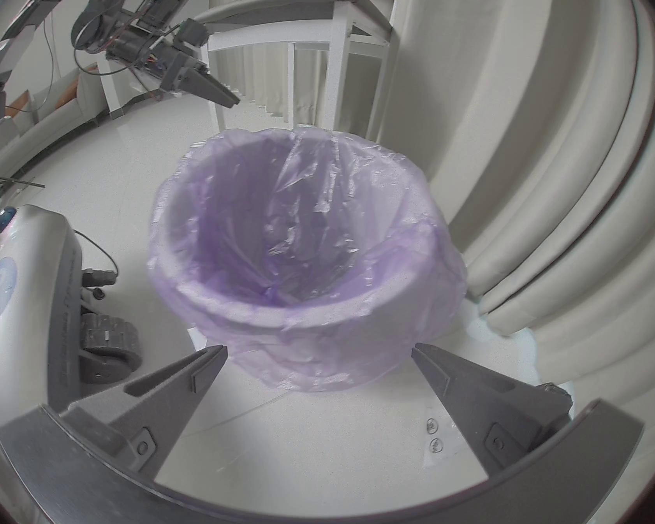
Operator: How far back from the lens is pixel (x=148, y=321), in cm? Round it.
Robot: About 29 cm from the camera.
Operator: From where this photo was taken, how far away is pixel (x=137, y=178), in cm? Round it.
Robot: It's 53 cm away.
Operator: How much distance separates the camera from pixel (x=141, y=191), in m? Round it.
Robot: Close to 0.49 m.
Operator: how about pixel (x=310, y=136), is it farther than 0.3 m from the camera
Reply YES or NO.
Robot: NO
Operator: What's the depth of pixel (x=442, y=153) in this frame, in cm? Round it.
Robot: It's roughly 37 cm from the lens.
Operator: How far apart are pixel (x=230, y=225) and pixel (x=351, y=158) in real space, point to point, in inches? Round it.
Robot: It comes to 6 in.
